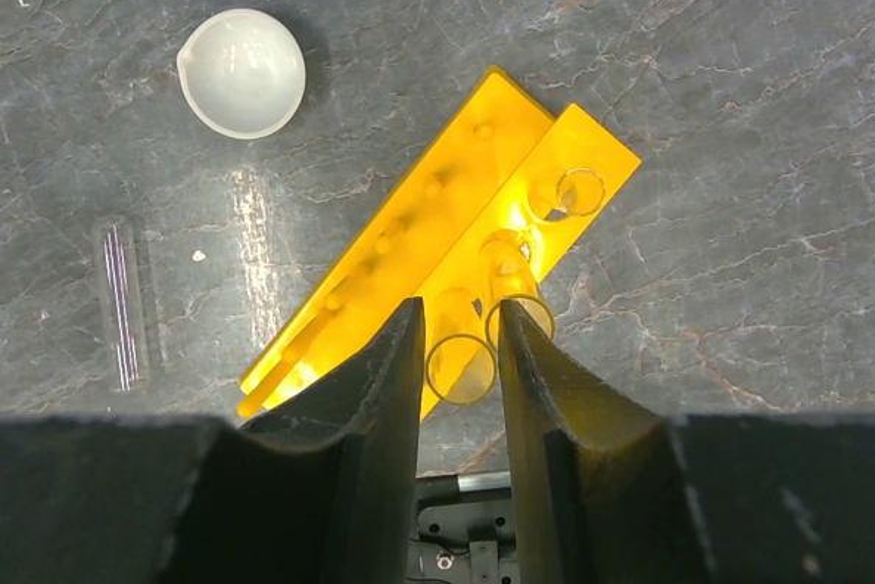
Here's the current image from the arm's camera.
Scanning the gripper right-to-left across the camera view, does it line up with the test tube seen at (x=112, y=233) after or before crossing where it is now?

After.

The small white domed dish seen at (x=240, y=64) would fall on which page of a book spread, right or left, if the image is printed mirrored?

Right.

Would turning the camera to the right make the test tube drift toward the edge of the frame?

Yes.

